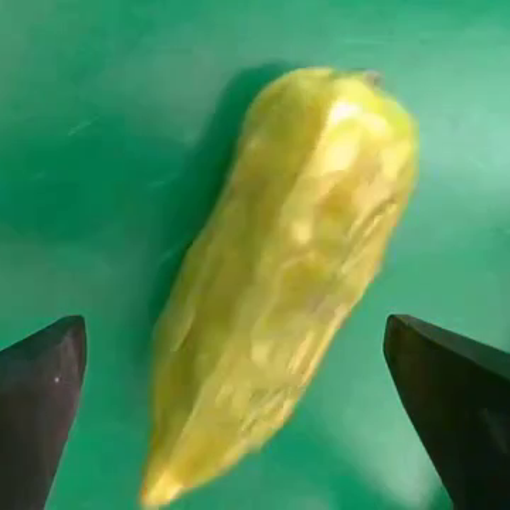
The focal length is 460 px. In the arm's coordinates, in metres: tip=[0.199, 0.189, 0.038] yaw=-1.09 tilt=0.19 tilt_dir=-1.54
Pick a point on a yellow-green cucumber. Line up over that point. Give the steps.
Yellow-green cucumber: at (282, 269)
Going straight down, the gripper lands at: (236, 313)
Gap right in the picture ≈ 0.011 m
Gap up in the picture ≈ 0.011 m
Picture right, in the arm's axes = (cos(yaw), sin(yaw)) = (cos(-1.09), sin(-1.09)) = (0.462, -0.887)
Picture up, in the arm's axes = (-sin(yaw), cos(yaw)) = (0.887, 0.462)
Move = gap right · picture right + gap up · picture up = 0.011 · (0.462, -0.887) + 0.011 · (0.887, 0.462) = (0.015, -0.005) m
Target = tip + move = (0.199, 0.189) + (0.015, -0.005) = (0.214, 0.184) m
Length of the move = √(0.015² + (-0.005)²) = 0.016 m
Lined up already (within 0.02 m)? 0.016 < 0.02, so yes
